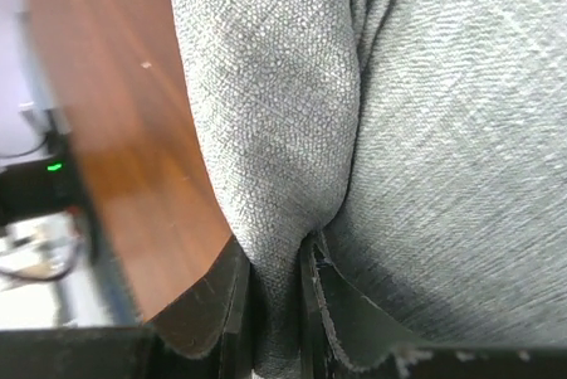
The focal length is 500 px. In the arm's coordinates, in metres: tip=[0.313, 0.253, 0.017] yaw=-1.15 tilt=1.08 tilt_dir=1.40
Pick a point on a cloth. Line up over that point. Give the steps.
Cloth: at (429, 59)
Where the gripper would land: (308, 235)
Error right in the picture ≈ 0.043 m
Error up in the picture ≈ 0.057 m
Picture right, in the arm's axes = (cos(yaw), sin(yaw)) = (cos(-1.15), sin(-1.15)) = (0.408, -0.913)
Picture up, in the arm's axes = (-sin(yaw), cos(yaw)) = (0.913, 0.408)
Move = error right × picture right + error up × picture up = 0.043 × (0.408, -0.913) + 0.057 × (0.913, 0.408) = (0.070, -0.016) m
New position = tip + move = (0.313, 0.253) + (0.070, -0.016) = (0.383, 0.237) m
Length of the move = √(0.070² + (-0.016)²) = 0.072 m
Lined up before the move (within 0.02 m)? 0.072 ≥ 0.02, so no
